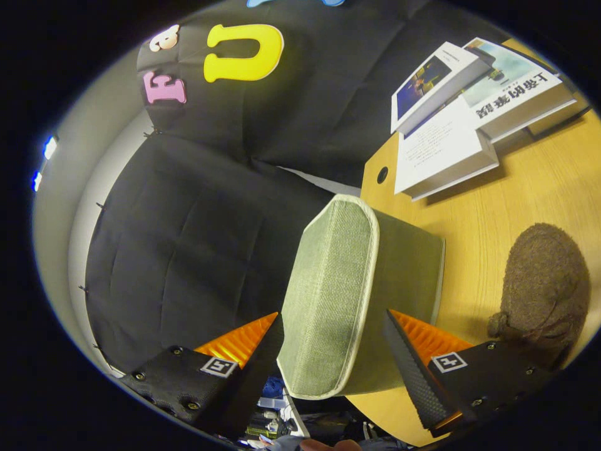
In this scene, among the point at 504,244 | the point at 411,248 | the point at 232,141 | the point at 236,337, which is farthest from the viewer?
the point at 232,141

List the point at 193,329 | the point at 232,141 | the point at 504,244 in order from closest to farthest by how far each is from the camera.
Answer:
1. the point at 504,244
2. the point at 193,329
3. the point at 232,141

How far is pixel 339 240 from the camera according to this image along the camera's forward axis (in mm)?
211

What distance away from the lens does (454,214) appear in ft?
0.77

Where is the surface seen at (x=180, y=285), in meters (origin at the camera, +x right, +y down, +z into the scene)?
(-0.576, 0.306, 0.812)

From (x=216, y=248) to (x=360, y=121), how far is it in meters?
0.82

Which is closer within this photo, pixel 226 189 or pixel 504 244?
pixel 504 244

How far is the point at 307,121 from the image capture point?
25.98 inches

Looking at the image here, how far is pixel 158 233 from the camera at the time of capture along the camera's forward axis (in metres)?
0.87

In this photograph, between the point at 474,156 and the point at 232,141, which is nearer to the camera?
the point at 474,156

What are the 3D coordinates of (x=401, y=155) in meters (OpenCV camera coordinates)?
(0.168, -0.142, 0.303)

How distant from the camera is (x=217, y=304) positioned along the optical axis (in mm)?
807

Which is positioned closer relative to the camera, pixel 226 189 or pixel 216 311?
pixel 216 311

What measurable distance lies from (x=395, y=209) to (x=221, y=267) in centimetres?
76.0

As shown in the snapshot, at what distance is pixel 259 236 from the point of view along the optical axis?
2.967 feet

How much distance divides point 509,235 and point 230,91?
91.0 centimetres

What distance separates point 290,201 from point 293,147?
0.28m

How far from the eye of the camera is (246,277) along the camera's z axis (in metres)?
0.85

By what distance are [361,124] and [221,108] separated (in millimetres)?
585

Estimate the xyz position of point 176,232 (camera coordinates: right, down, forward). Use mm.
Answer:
(-615, 32, 879)

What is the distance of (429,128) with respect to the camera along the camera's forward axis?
0.23 m

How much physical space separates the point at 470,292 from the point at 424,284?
2.49 inches

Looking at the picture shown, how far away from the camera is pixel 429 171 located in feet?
0.71
